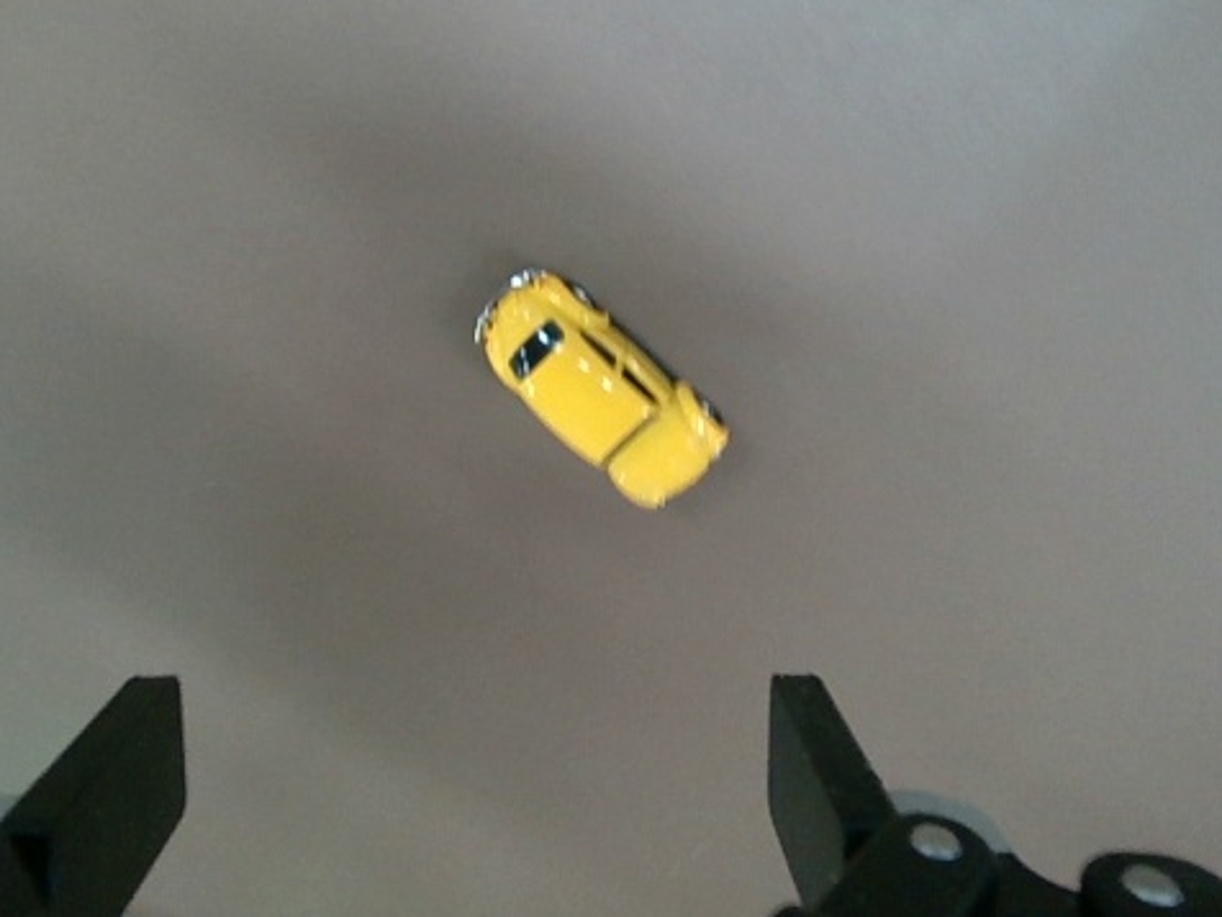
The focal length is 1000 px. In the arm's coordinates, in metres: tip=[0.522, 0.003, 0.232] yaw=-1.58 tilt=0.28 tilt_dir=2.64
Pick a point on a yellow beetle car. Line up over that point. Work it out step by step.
Yellow beetle car: pixel (553, 345)
Going straight down, the gripper lands at: (598, 275)
Gap right in the picture ≈ -0.014 m
Gap up in the picture ≈ -0.018 m
Picture right, in the arm's axes = (cos(yaw), sin(yaw)) = (cos(-1.58), sin(-1.58)) = (-0.009, -1.000)
Picture up, in the arm's axes = (-sin(yaw), cos(yaw)) = (1.000, -0.009)
Move = gap right × picture right + gap up × picture up = -0.014 × (-0.009, -1.000) + (-0.018) × (1.000, -0.009) = (-0.018, 0.014) m
New position = tip + move = (0.522, 0.003) + (-0.018, 0.014) = (0.504, 0.017) m
Length of the move = √((-0.018)² + 0.014²) = 0.023 m
Already lined up (within 0.02 m)? 0.023 ≥ 0.02, so no
